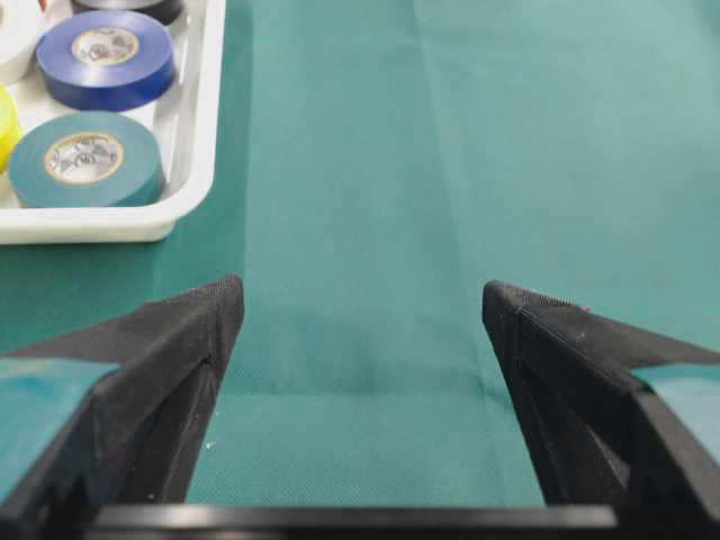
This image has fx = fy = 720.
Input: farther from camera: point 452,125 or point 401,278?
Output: Point 452,125.
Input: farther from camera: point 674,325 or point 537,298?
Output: Point 674,325.
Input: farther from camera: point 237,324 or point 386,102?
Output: Point 386,102.
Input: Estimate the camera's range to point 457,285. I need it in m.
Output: 0.352 meters.
